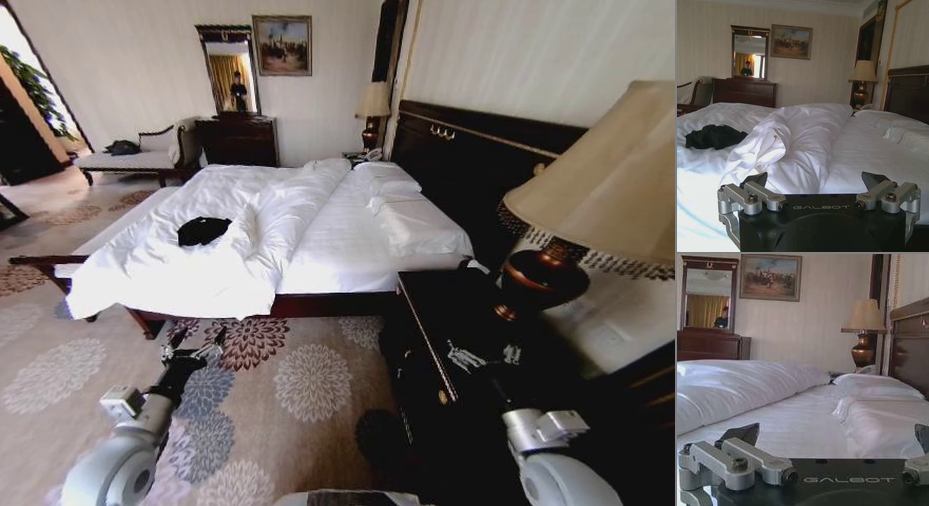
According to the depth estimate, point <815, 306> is 4.31 metres from the camera.
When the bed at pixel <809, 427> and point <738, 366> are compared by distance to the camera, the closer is the bed at pixel <809, 427>.
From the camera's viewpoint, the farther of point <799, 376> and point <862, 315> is point <862, 315>.
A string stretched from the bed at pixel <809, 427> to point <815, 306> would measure 3.21 metres.
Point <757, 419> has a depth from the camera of 1.40 metres.
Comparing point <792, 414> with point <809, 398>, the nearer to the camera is point <792, 414>.
